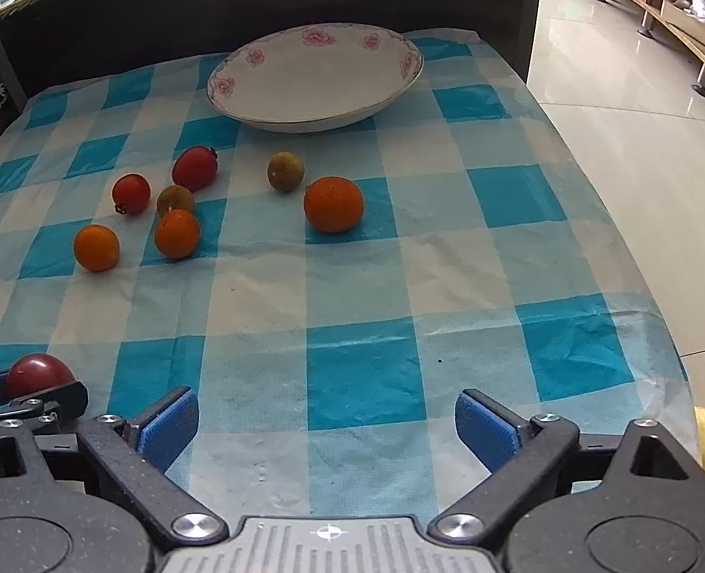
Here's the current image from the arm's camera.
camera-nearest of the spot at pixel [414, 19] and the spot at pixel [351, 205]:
The spot at pixel [351, 205].
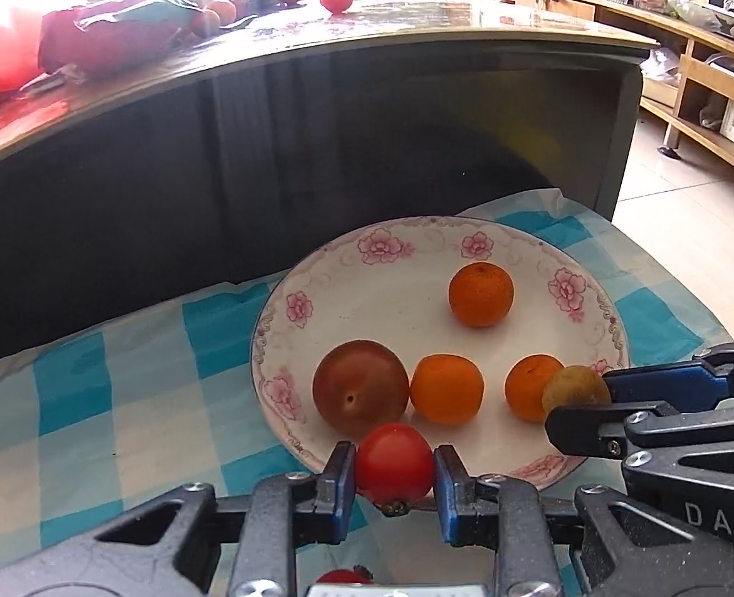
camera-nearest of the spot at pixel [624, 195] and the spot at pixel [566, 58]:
The spot at pixel [566, 58].
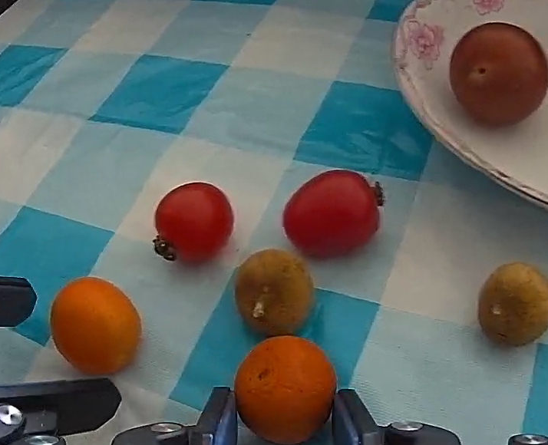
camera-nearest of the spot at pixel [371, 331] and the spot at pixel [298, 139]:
The spot at pixel [371, 331].
